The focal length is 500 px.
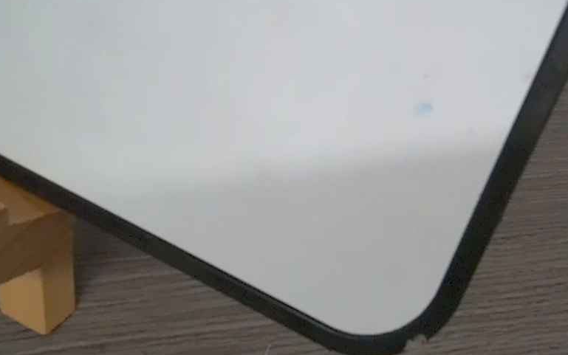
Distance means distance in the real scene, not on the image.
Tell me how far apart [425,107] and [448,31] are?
0.014 m

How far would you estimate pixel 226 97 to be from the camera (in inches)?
4.99

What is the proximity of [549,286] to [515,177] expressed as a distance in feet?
0.419

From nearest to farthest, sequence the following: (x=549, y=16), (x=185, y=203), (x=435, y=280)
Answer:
(x=549, y=16) < (x=435, y=280) < (x=185, y=203)

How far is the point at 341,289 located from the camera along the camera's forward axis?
0.394 ft

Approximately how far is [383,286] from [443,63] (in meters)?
0.049

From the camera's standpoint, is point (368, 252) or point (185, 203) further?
point (185, 203)

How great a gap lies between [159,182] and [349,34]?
0.063 meters

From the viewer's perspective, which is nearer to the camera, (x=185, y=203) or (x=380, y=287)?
(x=380, y=287)

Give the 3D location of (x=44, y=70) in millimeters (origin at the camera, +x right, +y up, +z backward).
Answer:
(-61, 25, -149)

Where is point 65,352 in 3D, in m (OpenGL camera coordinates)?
(-0.071, -0.055, -0.172)

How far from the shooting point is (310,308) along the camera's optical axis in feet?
0.404

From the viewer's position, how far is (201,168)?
134 mm

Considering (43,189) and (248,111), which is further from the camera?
(43,189)

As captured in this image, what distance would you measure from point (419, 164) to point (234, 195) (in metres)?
0.049

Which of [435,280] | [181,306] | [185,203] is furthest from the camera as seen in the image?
[181,306]

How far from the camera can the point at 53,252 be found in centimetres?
15.4

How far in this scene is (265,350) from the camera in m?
0.172

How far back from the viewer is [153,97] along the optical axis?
0.137 meters

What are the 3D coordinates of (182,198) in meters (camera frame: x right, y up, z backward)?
(-0.026, -0.006, -0.137)

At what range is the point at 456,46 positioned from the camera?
3.84 inches

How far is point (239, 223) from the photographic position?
13.1 cm
